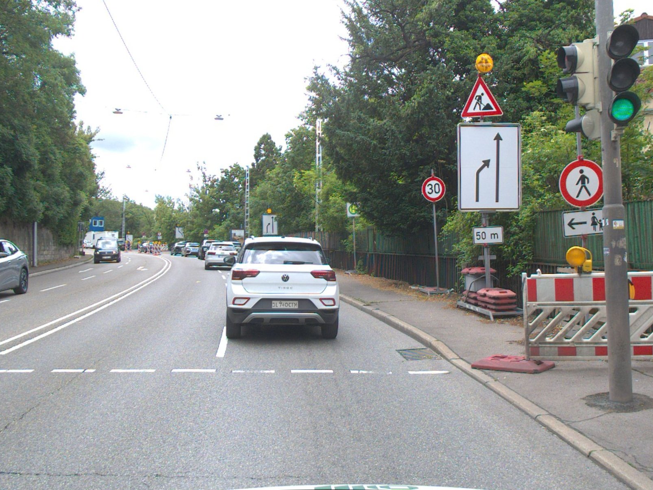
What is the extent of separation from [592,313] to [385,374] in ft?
12.8

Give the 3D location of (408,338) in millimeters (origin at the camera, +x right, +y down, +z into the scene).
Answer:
(1310, 1424, 10504)

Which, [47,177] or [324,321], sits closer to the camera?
[324,321]

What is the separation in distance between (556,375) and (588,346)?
624mm

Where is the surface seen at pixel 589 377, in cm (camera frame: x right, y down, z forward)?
(277, 133, 693)

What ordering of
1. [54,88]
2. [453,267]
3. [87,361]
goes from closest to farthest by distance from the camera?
[87,361] → [453,267] → [54,88]

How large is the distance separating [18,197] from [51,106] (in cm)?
611

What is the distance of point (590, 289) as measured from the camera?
7315 mm

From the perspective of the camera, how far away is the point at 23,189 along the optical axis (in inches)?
1206

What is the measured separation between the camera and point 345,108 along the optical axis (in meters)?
18.7

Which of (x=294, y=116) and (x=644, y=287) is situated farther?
(x=294, y=116)

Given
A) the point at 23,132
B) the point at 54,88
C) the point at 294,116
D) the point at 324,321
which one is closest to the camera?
the point at 324,321

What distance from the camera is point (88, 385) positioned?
22.8ft

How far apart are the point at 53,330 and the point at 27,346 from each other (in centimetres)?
182

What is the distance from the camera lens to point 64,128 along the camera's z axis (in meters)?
39.2

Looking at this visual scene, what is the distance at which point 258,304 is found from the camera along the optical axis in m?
9.35

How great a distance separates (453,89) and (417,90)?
0.92 metres

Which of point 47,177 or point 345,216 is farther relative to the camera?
point 47,177

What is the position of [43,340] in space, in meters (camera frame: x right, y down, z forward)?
(-4.26, 1.37, 9.98)

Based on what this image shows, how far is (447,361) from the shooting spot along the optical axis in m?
8.51

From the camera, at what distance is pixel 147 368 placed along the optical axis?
25.6ft

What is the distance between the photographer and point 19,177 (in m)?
30.6

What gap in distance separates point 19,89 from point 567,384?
30562mm
